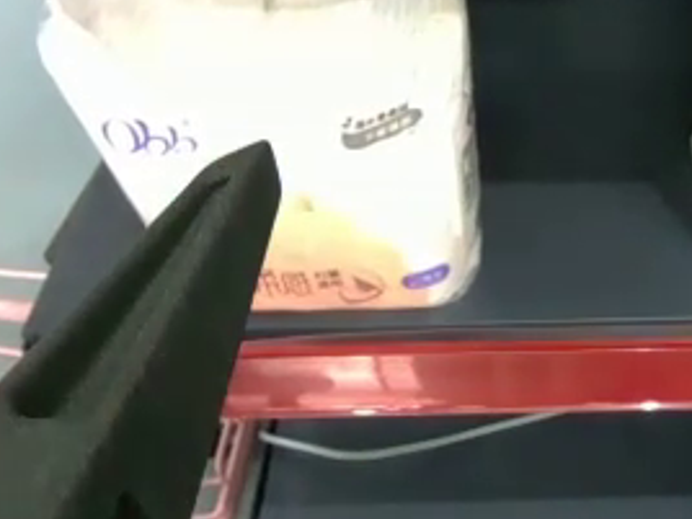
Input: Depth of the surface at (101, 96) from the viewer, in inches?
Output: It's 14.0 in away.
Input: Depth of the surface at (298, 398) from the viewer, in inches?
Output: It's 17.4 in away.
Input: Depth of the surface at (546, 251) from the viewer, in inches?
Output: It's 17.4 in away.
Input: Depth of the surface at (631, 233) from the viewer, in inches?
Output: It's 17.3 in away.
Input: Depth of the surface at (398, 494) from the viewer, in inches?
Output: It's 32.0 in away.
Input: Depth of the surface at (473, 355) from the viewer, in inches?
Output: It's 16.5 in away.
